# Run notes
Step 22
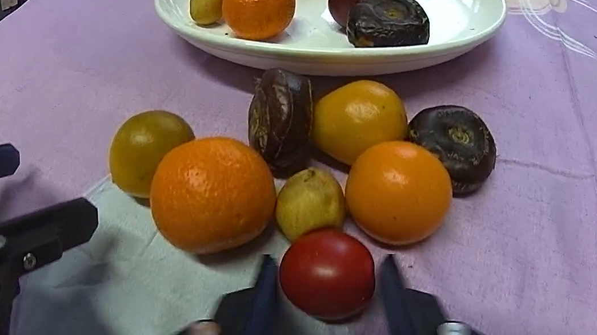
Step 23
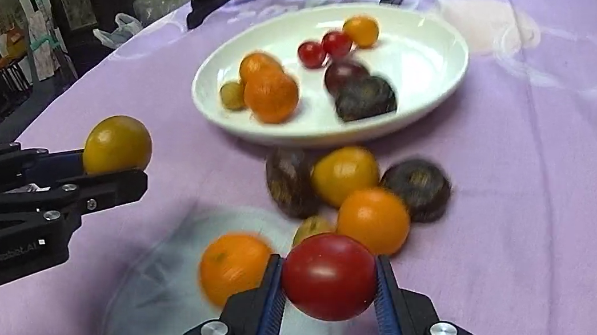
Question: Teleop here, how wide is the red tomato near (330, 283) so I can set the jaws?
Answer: 2.9 centimetres.

